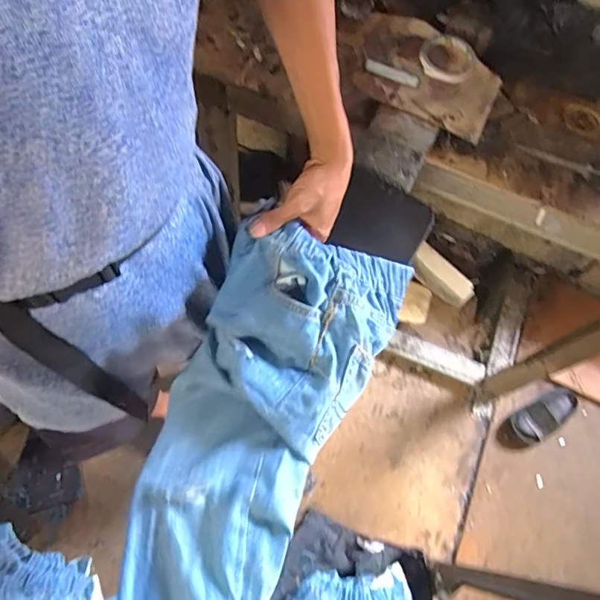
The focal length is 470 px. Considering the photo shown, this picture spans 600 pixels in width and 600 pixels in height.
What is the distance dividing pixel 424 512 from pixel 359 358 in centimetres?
99.3

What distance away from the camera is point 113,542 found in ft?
4.022

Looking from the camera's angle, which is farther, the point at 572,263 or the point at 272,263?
the point at 572,263

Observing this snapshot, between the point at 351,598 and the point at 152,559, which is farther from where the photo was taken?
the point at 351,598

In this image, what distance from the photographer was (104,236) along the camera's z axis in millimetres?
346

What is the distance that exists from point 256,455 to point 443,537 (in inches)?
40.56

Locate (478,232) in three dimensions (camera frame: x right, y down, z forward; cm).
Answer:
(57.5, -21.7, 152.5)

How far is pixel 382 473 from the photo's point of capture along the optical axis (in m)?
1.344

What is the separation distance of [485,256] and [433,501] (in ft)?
2.511

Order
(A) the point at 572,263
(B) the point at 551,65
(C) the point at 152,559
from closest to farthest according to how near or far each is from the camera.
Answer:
(C) the point at 152,559
(B) the point at 551,65
(A) the point at 572,263

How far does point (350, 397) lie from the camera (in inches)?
21.35

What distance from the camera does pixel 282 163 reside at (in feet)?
5.377

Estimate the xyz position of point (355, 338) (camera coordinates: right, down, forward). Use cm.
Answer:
(6.0, 4.1, 51.0)

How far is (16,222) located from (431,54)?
2.226 ft

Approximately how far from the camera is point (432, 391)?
55.70 inches

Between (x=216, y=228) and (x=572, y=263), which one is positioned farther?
(x=572, y=263)

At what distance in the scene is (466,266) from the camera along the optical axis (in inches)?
59.81

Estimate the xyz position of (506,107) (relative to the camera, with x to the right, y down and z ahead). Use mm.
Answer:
(335, -312, 767)

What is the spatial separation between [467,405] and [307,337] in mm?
1063

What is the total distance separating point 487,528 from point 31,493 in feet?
4.116

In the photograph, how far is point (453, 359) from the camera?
1.409 meters

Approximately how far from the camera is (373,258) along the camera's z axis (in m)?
0.565

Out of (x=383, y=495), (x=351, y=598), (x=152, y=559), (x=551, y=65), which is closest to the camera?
(x=152, y=559)
